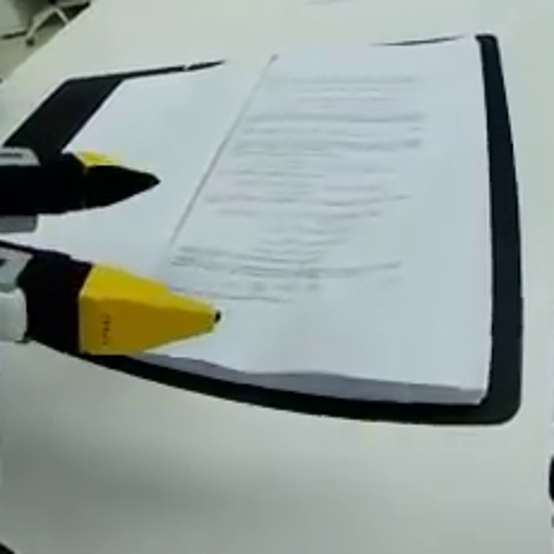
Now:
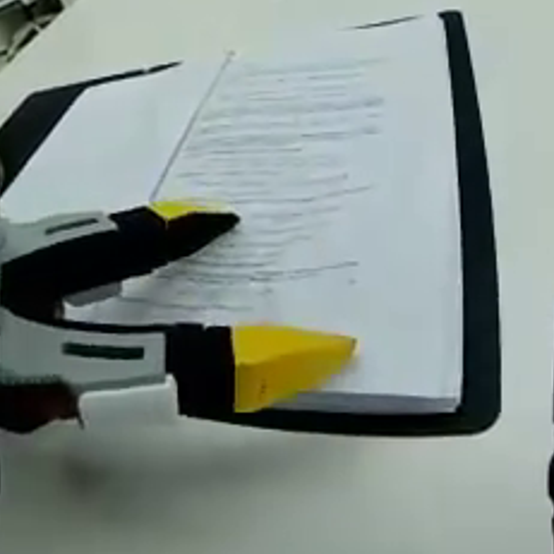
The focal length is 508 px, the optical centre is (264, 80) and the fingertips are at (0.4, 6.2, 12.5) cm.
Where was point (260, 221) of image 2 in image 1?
[302, 221]
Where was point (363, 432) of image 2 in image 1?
[390, 419]
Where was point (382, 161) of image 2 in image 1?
[419, 173]
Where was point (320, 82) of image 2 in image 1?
[359, 94]
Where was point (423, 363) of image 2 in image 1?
[452, 358]
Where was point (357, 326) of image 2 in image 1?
[391, 322]
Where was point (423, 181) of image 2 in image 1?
[457, 193]
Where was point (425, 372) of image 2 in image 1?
[454, 366]
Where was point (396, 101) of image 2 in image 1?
[433, 118]
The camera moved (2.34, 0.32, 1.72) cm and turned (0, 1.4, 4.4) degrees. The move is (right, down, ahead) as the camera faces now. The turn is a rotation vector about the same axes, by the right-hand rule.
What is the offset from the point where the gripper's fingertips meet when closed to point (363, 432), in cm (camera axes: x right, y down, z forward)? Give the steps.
In image 1: (390, 419)
Lens distortion: too large to triangulate
Estimated depth ~ 15.8 cm
Right of the camera ~ 3.8 cm
Down from the camera ~ 13.6 cm
Offset = (right, down, depth) - fingertips = (3.8, 13.6, 15.8) - (0.4, 6.2, 12.5) = (3.4, 7.4, 3.3) cm
Between the fingers? no
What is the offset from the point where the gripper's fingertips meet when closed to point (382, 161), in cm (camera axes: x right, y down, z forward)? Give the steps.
In image 1: (419, 173)
Lens distortion: too large to triangulate
Estimated depth ~ 27.0 cm
Right of the camera ~ 6.5 cm
Down from the camera ~ 4.5 cm
Offset = (right, down, depth) - fingertips = (6.5, 4.5, 27.0) - (0.4, 6.2, 12.5) = (6.1, -1.7, 14.5) cm
Between the fingers? no
